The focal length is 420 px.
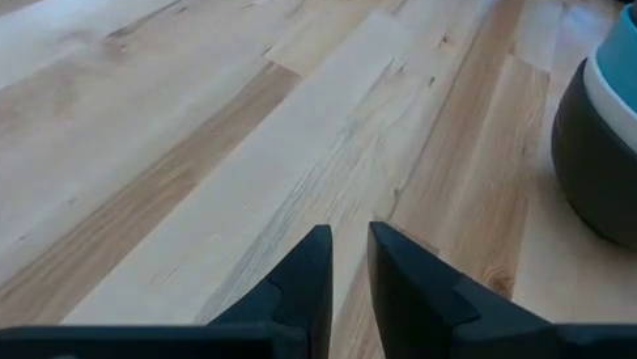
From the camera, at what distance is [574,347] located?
0.04 metres

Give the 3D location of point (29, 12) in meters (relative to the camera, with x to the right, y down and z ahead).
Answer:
(-0.205, -0.118, 0.290)

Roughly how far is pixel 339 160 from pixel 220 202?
0.265 ft

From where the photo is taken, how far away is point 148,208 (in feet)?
0.70

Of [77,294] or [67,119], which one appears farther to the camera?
[67,119]

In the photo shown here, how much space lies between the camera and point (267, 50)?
1.064 ft

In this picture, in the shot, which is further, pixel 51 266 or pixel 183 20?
pixel 183 20

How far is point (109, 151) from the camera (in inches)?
9.07

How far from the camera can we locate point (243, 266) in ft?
0.68

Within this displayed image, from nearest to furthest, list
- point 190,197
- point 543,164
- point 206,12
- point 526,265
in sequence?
point 190,197 < point 526,265 < point 543,164 < point 206,12

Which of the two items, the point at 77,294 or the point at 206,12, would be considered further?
the point at 206,12

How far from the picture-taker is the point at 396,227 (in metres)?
0.24

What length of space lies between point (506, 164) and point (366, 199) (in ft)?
0.39

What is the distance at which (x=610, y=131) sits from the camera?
0.727ft

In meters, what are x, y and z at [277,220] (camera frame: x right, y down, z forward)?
(-0.022, 0.022, 0.227)

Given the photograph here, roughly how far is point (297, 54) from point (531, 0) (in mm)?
359

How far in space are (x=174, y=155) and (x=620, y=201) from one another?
0.25 meters

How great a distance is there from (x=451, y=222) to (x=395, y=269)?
186 millimetres

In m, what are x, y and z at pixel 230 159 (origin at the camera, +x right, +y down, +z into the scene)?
(-0.051, -0.012, 0.247)

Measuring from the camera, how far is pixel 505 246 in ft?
0.83

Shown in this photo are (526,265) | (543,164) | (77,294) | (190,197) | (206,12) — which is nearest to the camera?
(77,294)

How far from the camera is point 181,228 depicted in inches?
8.30

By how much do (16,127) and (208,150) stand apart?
4.08 inches
